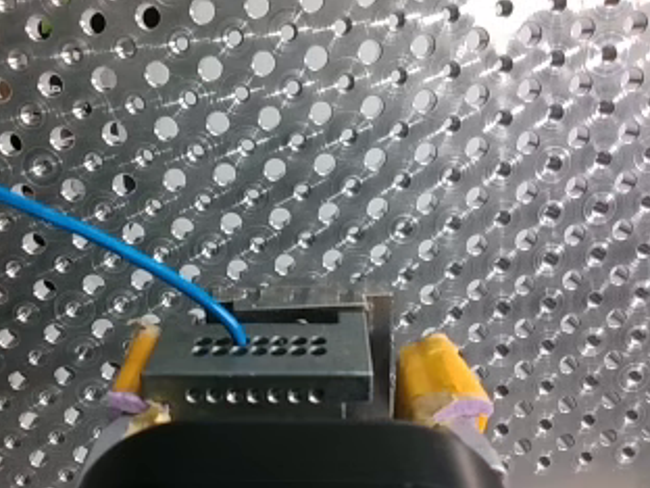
How far away from the viewer does the surface at (496, 307) sit?
1) 59.1 centimeters 2) 27.6 centimeters

2

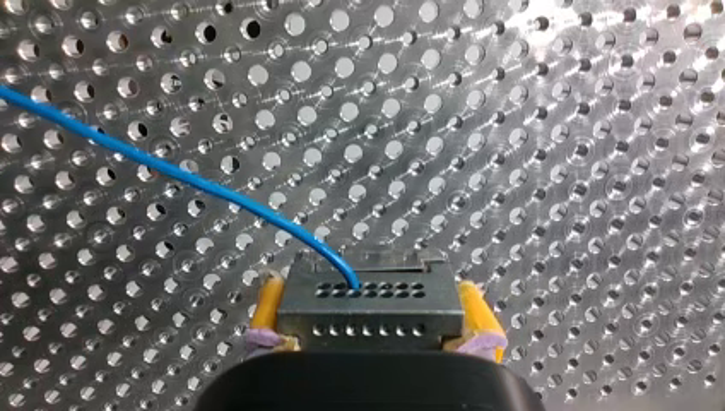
How far away from the viewer does the connector at (365, 300) sit?
1) 82.6 centimeters 2) 24.2 centimeters 3) 13.1 centimeters 4) 44.7 centimeters

3

